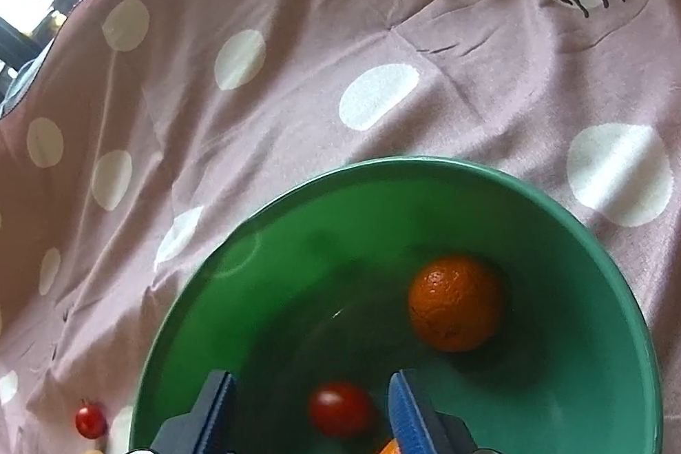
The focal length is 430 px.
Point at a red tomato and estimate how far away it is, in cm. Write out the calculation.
Location: (339, 406)
Edge pixels: (308, 409), (374, 409)
Size in the image = 374 − 308 = 66 px
Actual size ≈ 3.1 cm
Distance = focal length × actual size / size in the image = 430 × 3.1 / 66 = 20.2 cm
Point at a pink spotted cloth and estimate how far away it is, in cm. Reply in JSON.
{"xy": [339, 8], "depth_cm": 34.4}
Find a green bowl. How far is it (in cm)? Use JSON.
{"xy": [297, 304], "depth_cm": 22.6}
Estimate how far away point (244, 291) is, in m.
0.210
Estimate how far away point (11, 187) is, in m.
0.503
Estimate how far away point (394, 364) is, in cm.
20.3
